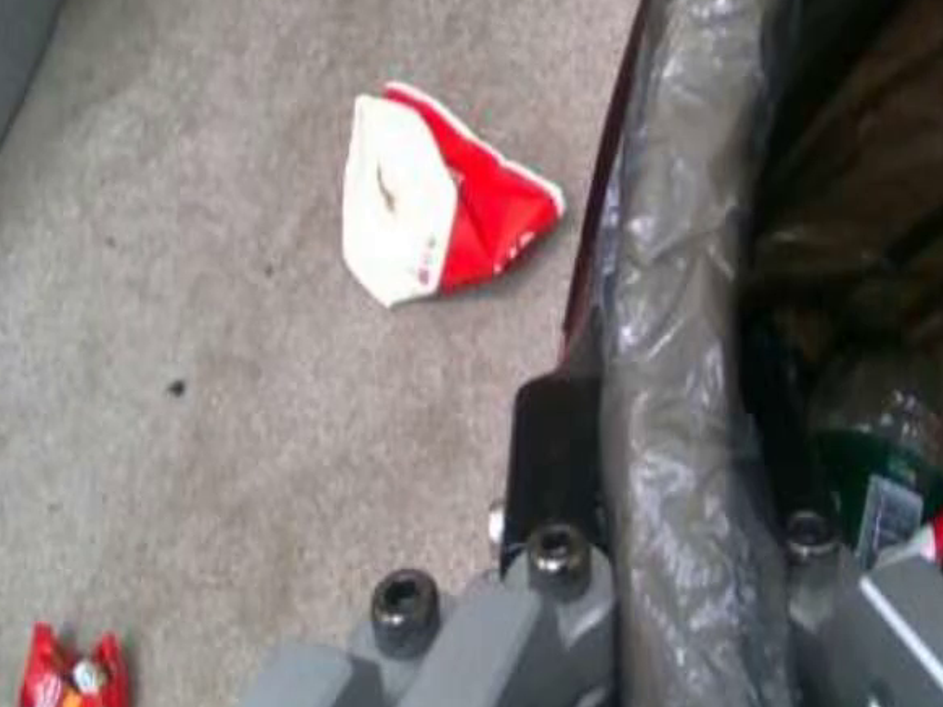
Operator: Grasp planning: width of the crushed red-and-white paper cup at x=442, y=211? (Unit: m) Roughly is fine. Leave out the unit.
Robot: 0.12
